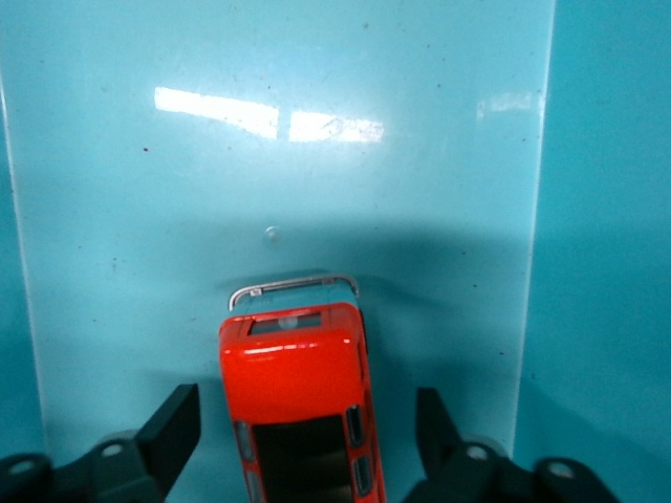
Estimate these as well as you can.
the spot at (648, 319) vs the spot at (328, 481), which is further away Answer: That would be the spot at (328, 481).
Identify the one closer to the camera: the bus seen at (299, 402) or the spot at (319, 126). Answer: It's the bus seen at (299, 402).
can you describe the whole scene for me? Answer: a red toy vehicle with a dark opening in its roof and a silvery bar at one end sits on a shiny light blue surface with raised sides. two black gripper fingers reach in from the bottom corners, on either side of the toy. bright reflections show on the blue surface near the top, and there are small dark specks scattered around.
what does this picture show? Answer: a red toy vehicle on a glossy blue surface between two black gripper fingers.
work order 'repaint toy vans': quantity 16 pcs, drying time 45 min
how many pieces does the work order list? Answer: 16 pcs
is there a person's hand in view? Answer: no, there isn't
